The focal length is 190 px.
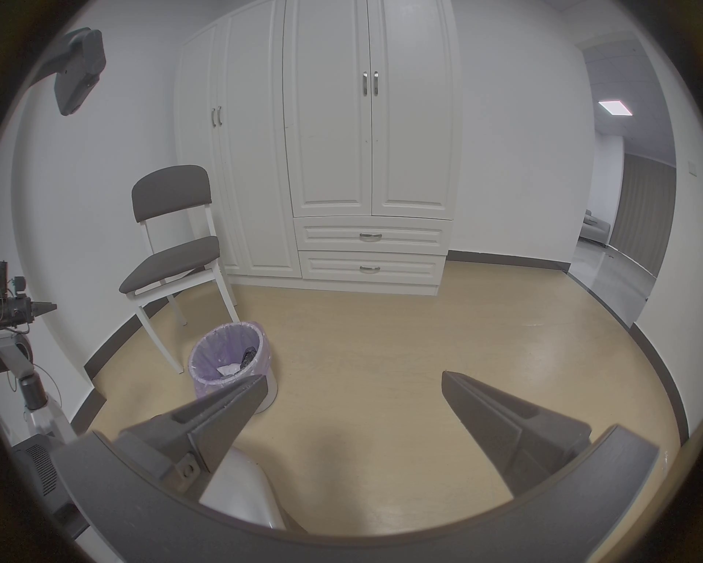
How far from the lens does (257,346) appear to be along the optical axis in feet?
1.721

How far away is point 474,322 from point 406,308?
1.183 feet

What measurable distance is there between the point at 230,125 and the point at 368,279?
3.702ft

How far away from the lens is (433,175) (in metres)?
0.736

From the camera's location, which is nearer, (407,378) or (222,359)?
(222,359)

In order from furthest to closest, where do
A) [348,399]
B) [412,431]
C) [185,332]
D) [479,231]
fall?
[479,231] > [185,332] > [348,399] > [412,431]

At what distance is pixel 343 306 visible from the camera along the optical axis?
1011mm

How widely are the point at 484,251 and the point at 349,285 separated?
120.6 centimetres

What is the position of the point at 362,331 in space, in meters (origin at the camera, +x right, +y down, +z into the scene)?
(0.053, 0.226, 0.845)

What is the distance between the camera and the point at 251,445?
41.1 centimetres

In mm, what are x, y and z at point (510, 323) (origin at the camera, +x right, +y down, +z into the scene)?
(851, 218, 812)

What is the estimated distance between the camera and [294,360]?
2.335ft

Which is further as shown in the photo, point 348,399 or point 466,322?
point 466,322

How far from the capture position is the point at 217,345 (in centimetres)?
51.3

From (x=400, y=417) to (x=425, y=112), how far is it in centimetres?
114.6

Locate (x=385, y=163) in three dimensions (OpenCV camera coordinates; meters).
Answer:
(0.154, -0.520, 0.743)

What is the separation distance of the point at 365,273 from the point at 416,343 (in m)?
0.458

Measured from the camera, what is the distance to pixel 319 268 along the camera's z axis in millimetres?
1068

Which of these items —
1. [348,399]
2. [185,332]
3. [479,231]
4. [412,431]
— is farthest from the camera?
[479,231]

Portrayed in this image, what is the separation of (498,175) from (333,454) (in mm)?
1829

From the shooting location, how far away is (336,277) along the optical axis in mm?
1083

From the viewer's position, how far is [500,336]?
0.745 metres

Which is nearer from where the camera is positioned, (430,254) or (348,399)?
(348,399)
